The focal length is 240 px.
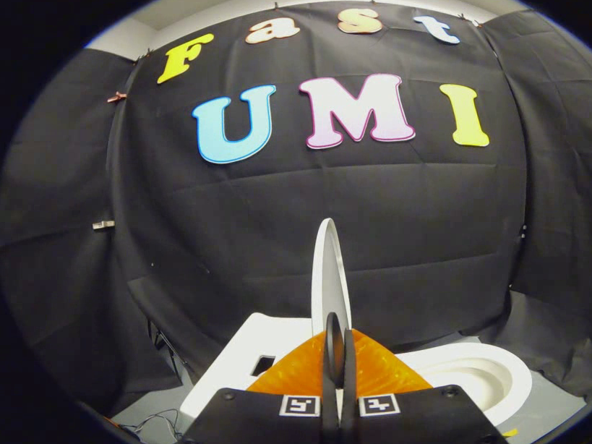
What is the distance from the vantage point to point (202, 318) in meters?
0.905

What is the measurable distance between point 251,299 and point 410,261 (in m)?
0.592

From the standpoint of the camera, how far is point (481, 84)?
60.9 centimetres

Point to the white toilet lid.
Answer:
(329, 271)

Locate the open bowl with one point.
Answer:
[486, 376]

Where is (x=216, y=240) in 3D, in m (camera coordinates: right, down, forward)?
(-0.290, 0.071, 0.822)

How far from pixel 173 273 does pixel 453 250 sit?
109.2cm

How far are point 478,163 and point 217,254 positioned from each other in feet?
3.375

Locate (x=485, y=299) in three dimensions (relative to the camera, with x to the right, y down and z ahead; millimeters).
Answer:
(772, 364, 702)

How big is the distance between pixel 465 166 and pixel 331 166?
47.6 centimetres

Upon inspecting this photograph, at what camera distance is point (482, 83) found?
60.7 cm

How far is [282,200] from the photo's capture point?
76.2 cm

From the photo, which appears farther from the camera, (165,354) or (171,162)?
(165,354)

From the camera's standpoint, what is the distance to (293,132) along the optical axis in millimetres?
736

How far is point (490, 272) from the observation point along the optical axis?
684mm

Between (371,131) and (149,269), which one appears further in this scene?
(149,269)

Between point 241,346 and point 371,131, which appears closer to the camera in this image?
point 241,346

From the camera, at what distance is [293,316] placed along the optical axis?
2.635 feet

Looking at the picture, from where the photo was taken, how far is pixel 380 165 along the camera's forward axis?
698 mm
